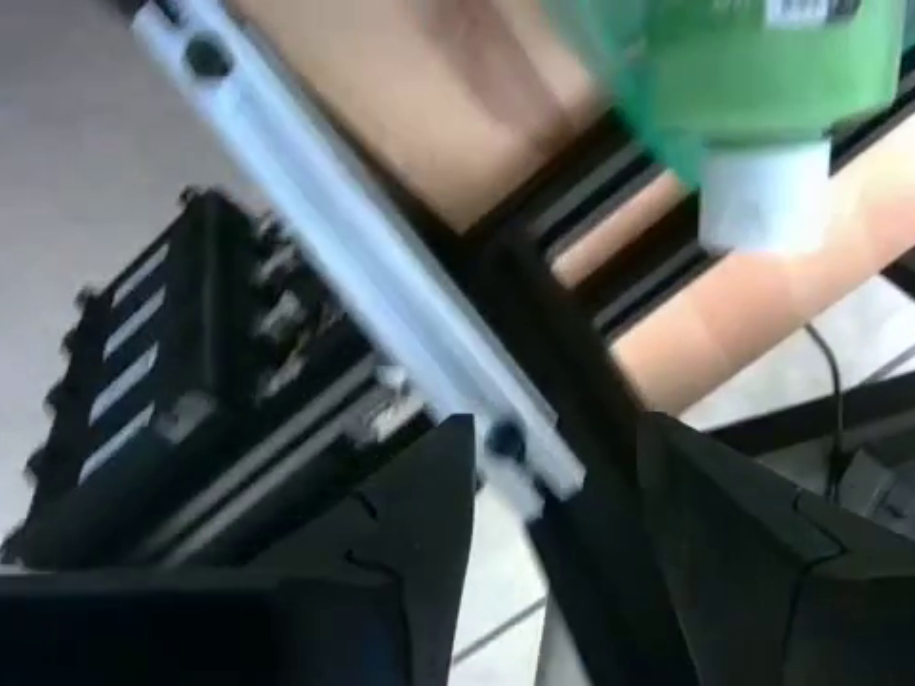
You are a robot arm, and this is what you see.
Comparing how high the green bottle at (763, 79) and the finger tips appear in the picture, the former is higher.
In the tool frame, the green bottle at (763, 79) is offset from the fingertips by 38 mm right, 61 mm up and 33 mm forward.
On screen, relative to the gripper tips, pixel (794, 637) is lower.
